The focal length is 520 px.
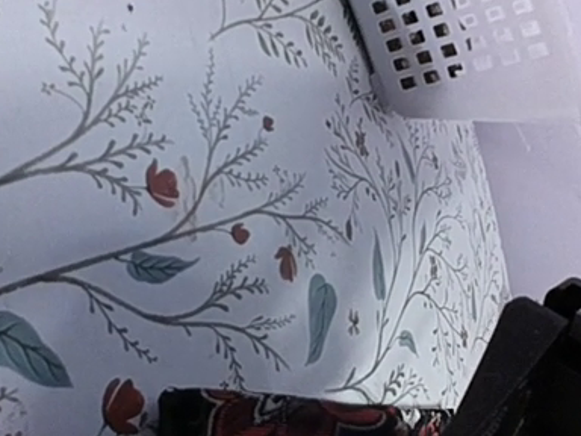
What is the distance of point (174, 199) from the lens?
0.126m

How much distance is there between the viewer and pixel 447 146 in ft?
1.327

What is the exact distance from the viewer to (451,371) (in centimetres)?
30.3

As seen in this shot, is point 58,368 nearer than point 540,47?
Yes

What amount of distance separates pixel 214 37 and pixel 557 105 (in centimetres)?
15.4

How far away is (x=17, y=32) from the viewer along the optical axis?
0.093 m

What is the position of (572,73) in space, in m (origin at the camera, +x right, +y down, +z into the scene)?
(0.121, -0.063, 0.194)

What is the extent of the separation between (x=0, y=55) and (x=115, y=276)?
0.052 m

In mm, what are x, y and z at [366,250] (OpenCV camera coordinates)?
(33, 14, 222)

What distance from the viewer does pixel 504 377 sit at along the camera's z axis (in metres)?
0.119

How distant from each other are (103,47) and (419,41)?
0.561ft

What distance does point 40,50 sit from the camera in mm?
97

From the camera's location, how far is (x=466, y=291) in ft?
1.209

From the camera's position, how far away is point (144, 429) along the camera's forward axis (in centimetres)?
10.2

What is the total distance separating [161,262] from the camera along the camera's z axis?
118 millimetres

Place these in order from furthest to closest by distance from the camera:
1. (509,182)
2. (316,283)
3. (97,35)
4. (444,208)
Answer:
(509,182)
(444,208)
(316,283)
(97,35)

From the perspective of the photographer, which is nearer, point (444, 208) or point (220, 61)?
point (220, 61)

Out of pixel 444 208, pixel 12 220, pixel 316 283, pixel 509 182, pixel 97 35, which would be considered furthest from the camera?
pixel 509 182

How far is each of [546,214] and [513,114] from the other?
418mm

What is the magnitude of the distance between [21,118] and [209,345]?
7.0 cm

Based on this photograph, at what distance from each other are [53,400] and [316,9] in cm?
20.4

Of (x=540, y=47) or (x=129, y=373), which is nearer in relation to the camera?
(x=129, y=373)

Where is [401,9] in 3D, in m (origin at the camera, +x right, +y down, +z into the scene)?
(0.054, -0.102, 0.235)
